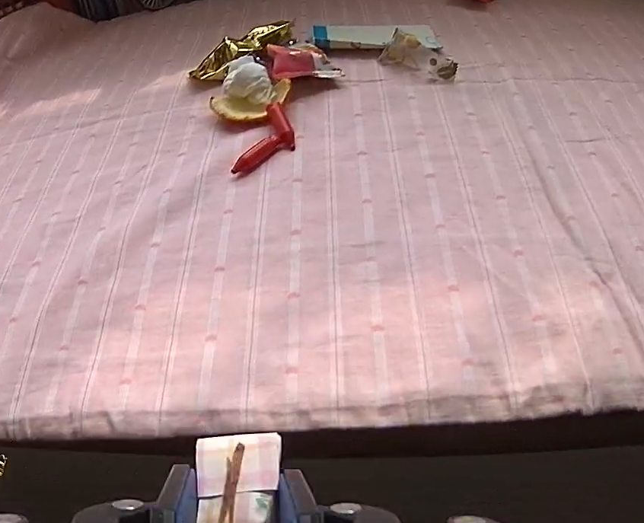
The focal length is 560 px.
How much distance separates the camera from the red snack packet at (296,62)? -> Looks like 45.5 cm.
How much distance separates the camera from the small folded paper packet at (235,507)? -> Looks like 12.8 cm.
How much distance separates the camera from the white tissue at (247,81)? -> Looks like 44.1 cm.
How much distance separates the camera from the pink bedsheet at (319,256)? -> Looks like 33.7 cm.
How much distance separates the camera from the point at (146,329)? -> Looks like 31.1 cm.
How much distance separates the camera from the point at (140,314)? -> Looks like 31.7 cm.
